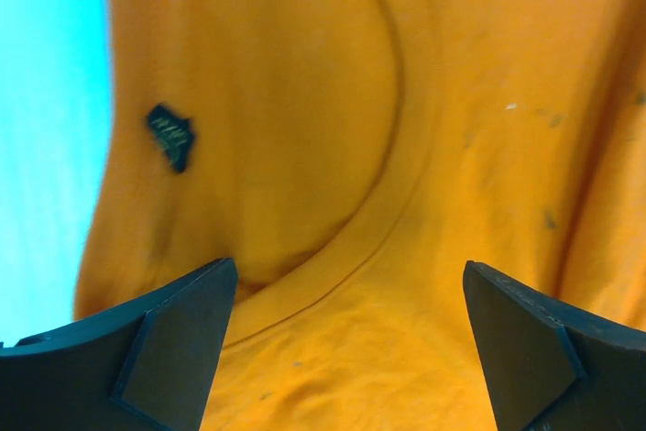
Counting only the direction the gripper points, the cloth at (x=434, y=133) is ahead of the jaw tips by 4.4 centimeters.
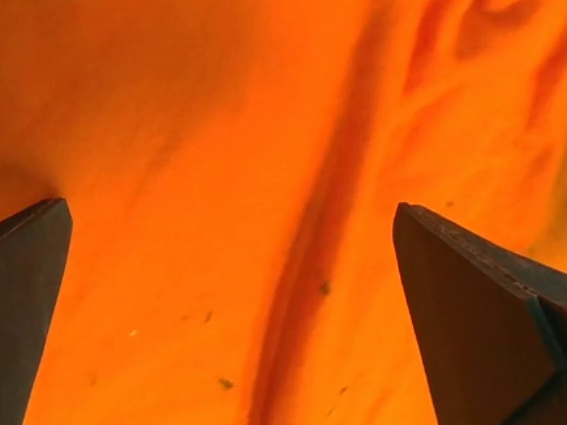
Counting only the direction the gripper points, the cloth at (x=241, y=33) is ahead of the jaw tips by 4.4 centimeters.
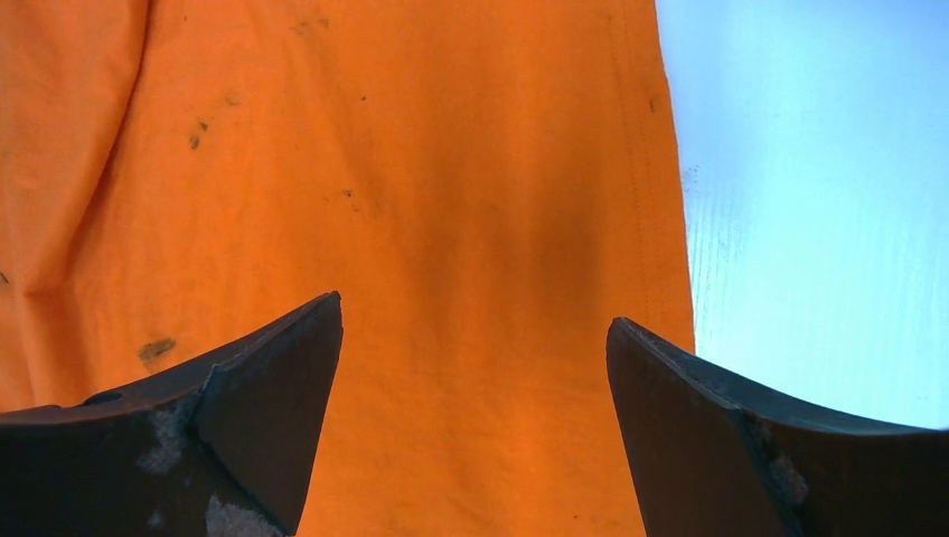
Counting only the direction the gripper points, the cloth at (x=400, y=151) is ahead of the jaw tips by 11.0 centimeters.
